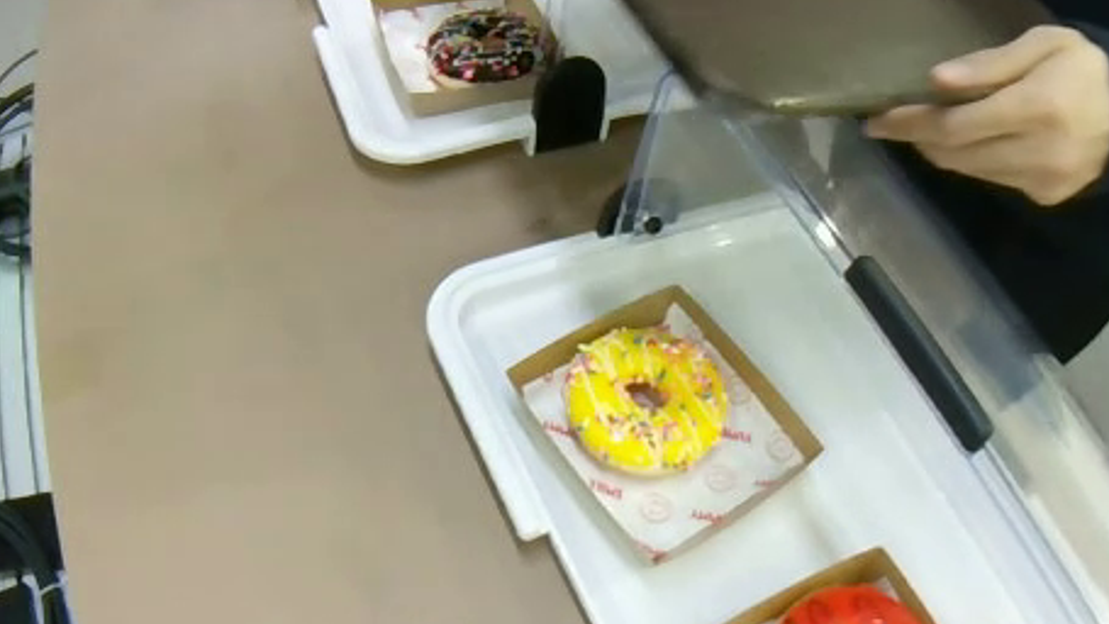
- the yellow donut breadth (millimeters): 96
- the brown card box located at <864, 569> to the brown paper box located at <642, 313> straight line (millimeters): 203
